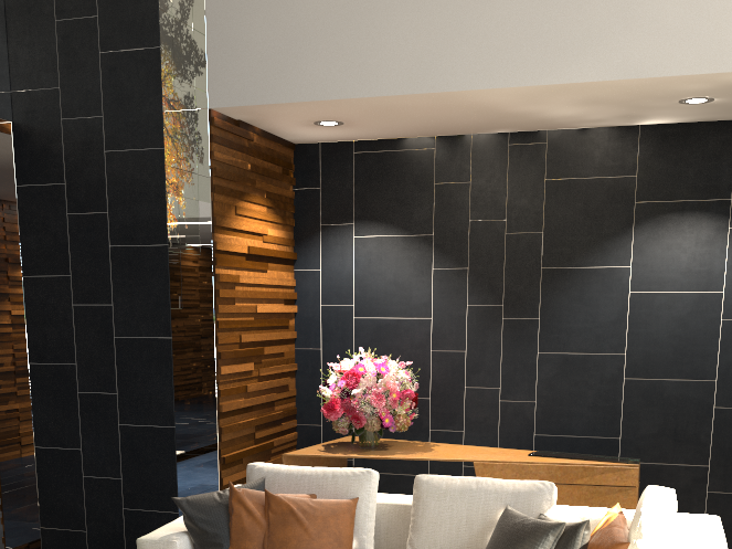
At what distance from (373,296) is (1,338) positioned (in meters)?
2.56

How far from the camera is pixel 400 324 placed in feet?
22.7

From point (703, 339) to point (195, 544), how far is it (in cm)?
362

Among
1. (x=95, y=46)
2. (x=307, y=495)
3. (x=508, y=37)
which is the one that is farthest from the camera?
(x=95, y=46)

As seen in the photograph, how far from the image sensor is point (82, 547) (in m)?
6.19

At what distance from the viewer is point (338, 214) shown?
23.2 feet

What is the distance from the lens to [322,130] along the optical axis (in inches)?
264

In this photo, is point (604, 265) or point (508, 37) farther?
point (604, 265)

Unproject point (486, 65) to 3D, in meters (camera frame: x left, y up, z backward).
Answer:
(-0.63, 1.06, -5.49)

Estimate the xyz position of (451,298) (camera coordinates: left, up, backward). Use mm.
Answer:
(-592, -176, -6812)

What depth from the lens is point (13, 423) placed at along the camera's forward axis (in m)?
6.37

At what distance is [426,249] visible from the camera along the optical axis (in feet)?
22.6

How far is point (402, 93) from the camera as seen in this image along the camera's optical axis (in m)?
5.62

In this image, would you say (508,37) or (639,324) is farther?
(639,324)

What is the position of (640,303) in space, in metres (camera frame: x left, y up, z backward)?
(-1.80, -0.20, -6.43)

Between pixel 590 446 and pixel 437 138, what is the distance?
2331 millimetres

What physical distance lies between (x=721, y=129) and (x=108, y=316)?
4.00m

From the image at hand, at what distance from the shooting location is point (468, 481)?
4.56m

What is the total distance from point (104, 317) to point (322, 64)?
2.03m

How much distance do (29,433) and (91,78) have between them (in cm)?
227

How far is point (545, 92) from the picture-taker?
5.56 m

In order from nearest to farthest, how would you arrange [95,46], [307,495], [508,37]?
1. [307,495]
2. [508,37]
3. [95,46]

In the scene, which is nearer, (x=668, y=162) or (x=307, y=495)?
(x=307, y=495)
